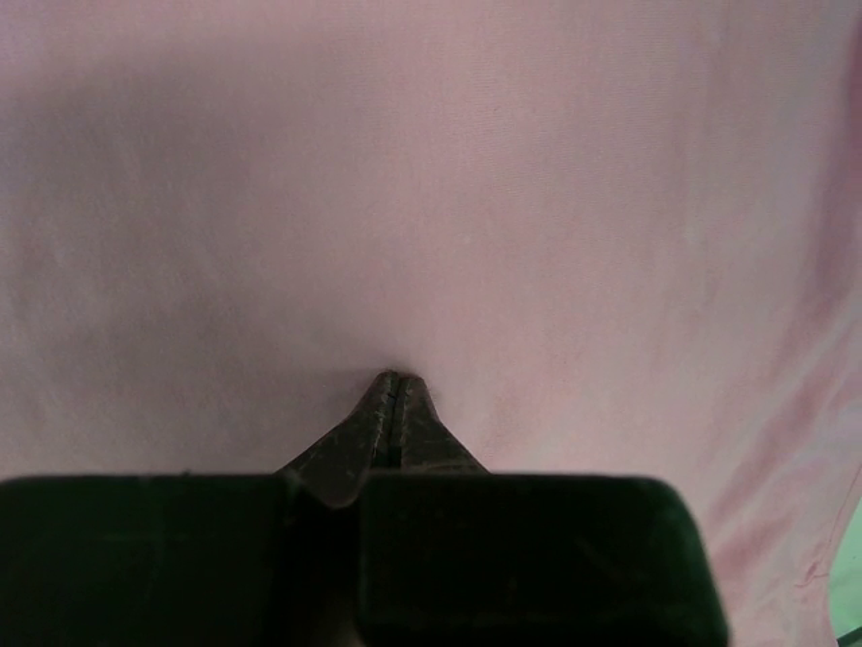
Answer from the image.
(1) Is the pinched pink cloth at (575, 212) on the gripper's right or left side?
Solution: right
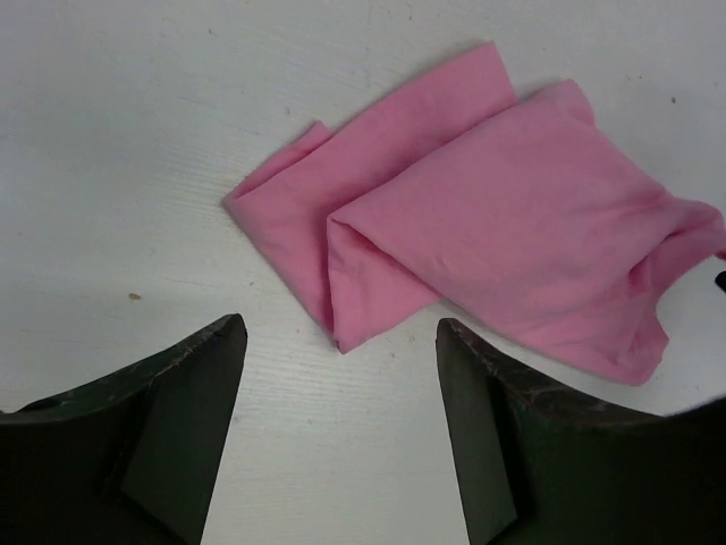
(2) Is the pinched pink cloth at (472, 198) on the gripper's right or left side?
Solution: right
